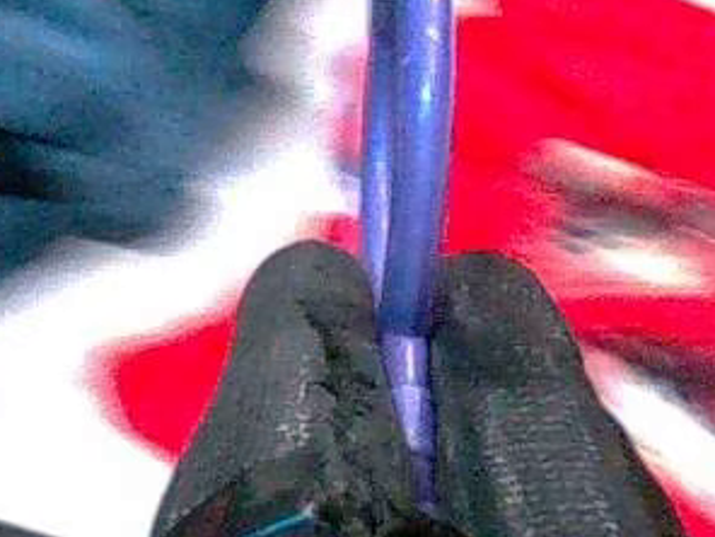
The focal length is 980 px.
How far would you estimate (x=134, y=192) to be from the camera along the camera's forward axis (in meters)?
0.455

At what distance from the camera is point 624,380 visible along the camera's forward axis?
333 millimetres

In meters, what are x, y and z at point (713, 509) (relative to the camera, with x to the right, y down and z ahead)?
(0.103, 0.069, 0.289)

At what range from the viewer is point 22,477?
0.366 m

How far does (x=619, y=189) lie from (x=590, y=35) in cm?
15.1

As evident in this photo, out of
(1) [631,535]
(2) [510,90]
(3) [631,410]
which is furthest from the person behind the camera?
(2) [510,90]

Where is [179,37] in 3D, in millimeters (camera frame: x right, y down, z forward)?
(-93, -119, 492)

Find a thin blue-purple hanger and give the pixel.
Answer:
(407, 85)

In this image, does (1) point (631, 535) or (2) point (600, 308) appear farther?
(2) point (600, 308)

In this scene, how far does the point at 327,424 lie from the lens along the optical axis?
0.065 meters

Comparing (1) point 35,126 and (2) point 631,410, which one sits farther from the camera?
(1) point 35,126

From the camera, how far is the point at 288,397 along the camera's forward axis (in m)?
0.066

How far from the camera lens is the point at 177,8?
49.0 centimetres

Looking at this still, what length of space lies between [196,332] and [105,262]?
0.304 ft

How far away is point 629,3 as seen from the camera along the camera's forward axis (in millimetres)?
566

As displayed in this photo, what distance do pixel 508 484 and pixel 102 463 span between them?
323 mm

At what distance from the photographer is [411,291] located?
82mm

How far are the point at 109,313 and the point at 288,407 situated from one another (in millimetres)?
390
